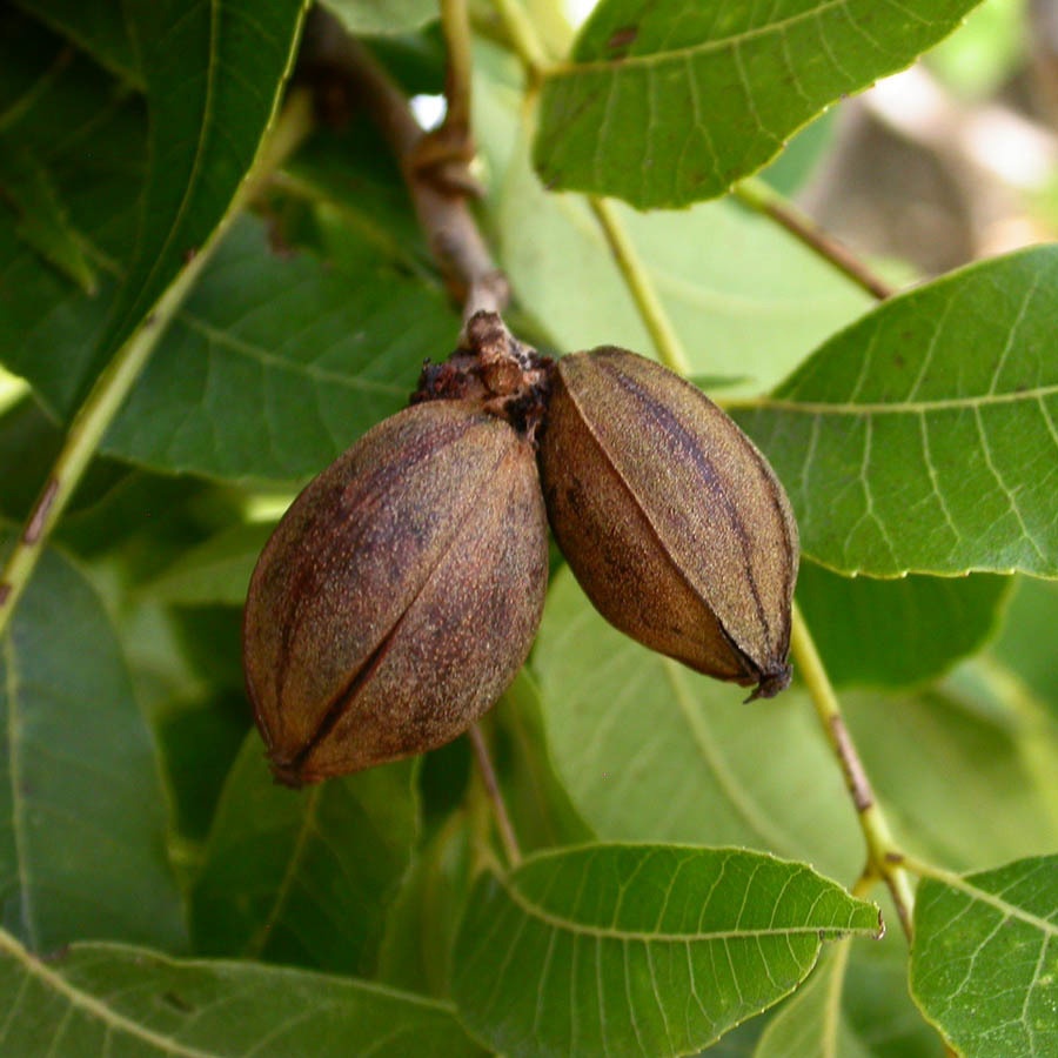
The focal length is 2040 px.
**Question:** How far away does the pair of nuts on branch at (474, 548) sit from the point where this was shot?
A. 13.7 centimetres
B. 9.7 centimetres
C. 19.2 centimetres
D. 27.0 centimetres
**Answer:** C.

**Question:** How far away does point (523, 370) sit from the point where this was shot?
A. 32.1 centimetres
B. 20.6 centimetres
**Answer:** B.

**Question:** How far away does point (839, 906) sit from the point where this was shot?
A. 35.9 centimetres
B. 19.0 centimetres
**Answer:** B.

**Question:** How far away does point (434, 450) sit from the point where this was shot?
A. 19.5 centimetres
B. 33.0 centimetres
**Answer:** A.

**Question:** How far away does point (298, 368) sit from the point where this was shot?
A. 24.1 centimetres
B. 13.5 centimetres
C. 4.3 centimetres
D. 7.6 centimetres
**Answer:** A.

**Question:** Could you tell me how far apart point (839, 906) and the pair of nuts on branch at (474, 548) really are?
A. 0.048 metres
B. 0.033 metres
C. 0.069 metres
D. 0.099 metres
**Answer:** A.

